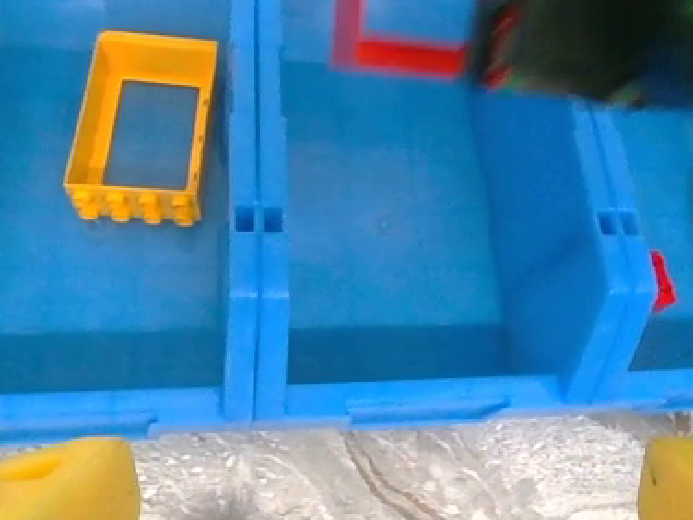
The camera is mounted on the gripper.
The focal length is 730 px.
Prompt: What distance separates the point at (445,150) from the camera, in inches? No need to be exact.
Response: 17

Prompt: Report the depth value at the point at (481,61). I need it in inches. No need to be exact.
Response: 7

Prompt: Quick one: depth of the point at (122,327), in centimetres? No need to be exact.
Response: 36

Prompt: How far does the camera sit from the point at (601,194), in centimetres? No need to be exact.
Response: 31

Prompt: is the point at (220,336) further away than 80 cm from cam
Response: No.

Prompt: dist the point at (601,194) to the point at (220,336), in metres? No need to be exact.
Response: 0.20

